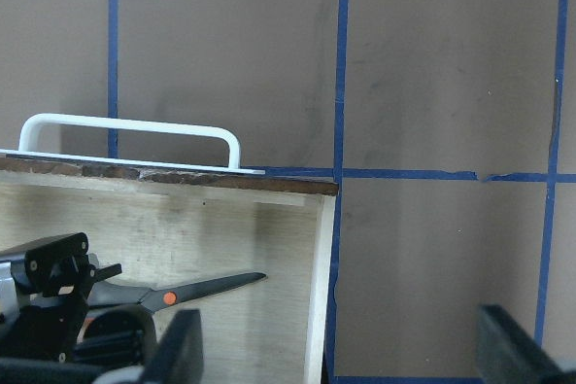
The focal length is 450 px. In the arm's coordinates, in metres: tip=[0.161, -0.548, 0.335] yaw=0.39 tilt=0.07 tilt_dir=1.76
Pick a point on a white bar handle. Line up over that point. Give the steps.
White bar handle: at (29, 136)
Spot straight below the gripper: (314, 213)
Gap right in the image ~ -0.218 m
Gap up in the image ~ 0.068 m
Image right, in the arm's axes = (cos(yaw), sin(yaw)) = (cos(0.39), sin(0.39)) = (0.925, 0.380)
Image up, in the arm's axes = (-sin(yaw), cos(yaw)) = (-0.380, 0.925)
Move = gap right * image right + gap up * image up = -0.218 * (0.925, 0.380) + 0.068 * (-0.380, 0.925) = (-0.227, -0.020) m
New position = tip + move = (0.161, -0.548) + (-0.227, -0.020) = (-0.066, -0.568) m
Length of the move = sqrt((-0.227)**2 + (-0.020)**2) = 0.228 m
Already lined up (within 0.02 m)? 0.228 >= 0.02, so no
